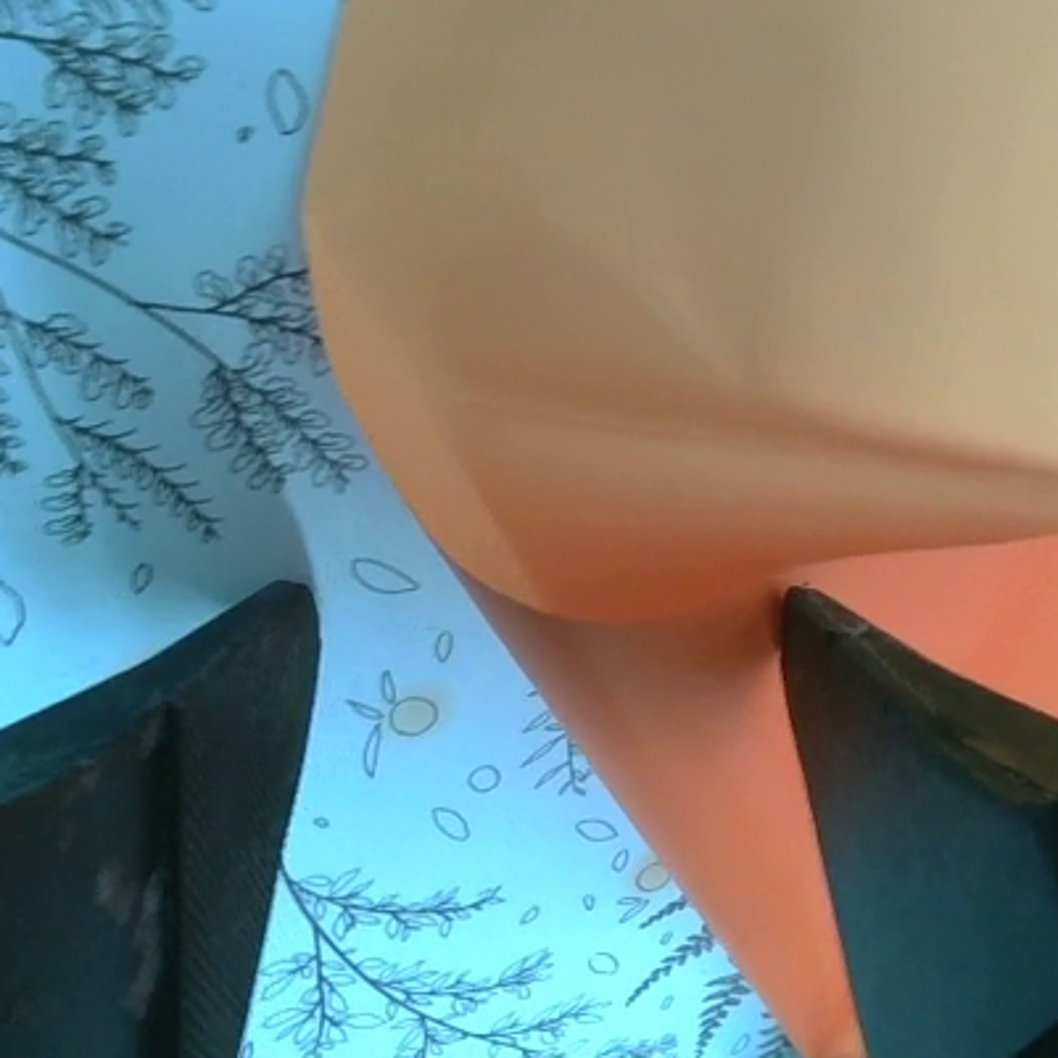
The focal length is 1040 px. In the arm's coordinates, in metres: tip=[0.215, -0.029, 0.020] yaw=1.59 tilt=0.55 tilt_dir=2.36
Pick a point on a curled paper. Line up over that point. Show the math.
Curled paper: at (861, 233)
Spot straight below the gripper: (509, 557)
Error right in the picture ≈ 0.057 m
Error up in the picture ≈ 0.045 m
Picture right, in the arm's axes = (cos(yaw), sin(yaw)) = (cos(1.59), sin(1.59)) = (-0.019, 1.000)
Picture up, in the arm's axes = (-sin(yaw), cos(yaw)) = (-1.000, -0.019)
Move = error right × picture right + error up × picture up = 0.057 × (-0.019, 1.000) + 0.045 × (-1.000, -0.019) = (-0.046, 0.056) m
Goal = tip + move = (0.215, -0.029) + (-0.046, 0.056) = (0.169, 0.027) m
Length of the move = √((-0.046)² + 0.056²) = 0.072 m
Lined up to begin with (within 0.02 m)? 0.072 ≥ 0.02, so no
